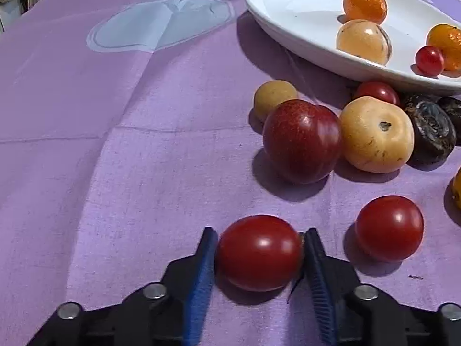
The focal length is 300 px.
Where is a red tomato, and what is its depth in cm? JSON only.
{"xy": [258, 255], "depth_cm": 10.1}
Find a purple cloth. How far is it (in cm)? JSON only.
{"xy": [69, 168], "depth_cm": 15.2}
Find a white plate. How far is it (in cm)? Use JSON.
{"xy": [298, 8], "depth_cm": 29.4}
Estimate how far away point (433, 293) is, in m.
0.116
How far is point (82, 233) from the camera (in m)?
0.126
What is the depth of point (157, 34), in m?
0.262
